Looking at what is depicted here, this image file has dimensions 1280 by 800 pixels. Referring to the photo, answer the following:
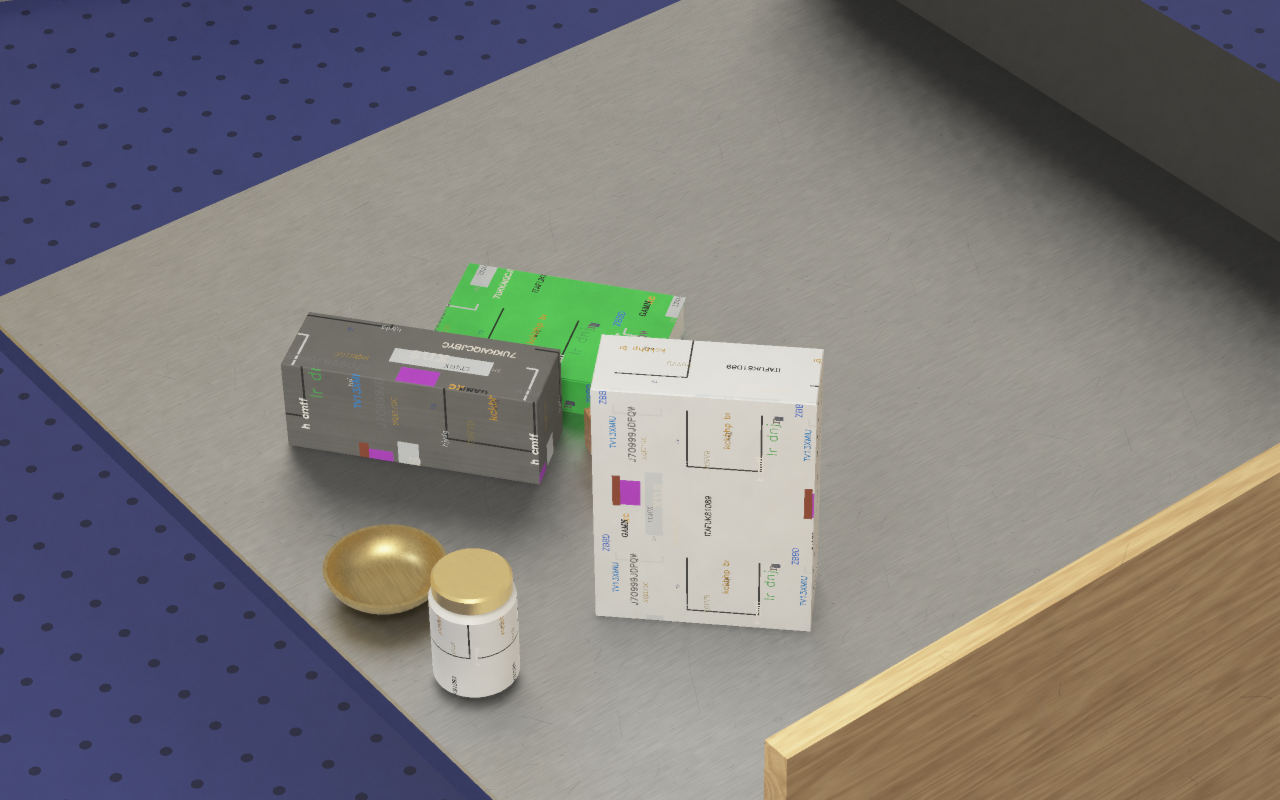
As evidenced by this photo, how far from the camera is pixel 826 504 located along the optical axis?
2554 mm

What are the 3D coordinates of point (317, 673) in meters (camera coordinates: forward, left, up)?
(3.346, 0.320, -0.271)

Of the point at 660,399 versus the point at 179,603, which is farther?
the point at 179,603

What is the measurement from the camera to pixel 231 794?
3.218 m

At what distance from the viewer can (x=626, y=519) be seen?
2397mm

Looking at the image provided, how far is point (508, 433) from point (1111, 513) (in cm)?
45.9

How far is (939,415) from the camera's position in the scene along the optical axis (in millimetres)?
2635

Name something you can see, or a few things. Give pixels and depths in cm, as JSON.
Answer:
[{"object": "jar", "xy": [474, 623], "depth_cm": 234.3}]

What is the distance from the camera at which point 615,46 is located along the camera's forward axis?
119.93 inches

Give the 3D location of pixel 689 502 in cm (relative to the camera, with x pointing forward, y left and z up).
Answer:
(238.0, -3.5, -7.2)

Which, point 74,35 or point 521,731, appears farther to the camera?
point 74,35

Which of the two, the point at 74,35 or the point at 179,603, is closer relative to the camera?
the point at 179,603

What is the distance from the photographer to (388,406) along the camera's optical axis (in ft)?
8.407

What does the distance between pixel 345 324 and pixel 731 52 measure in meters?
0.593

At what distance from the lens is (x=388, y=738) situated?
10.741ft

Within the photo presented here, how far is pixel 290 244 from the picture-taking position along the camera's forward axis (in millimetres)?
2818

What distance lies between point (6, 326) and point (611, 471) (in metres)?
0.623

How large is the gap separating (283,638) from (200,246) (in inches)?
26.65
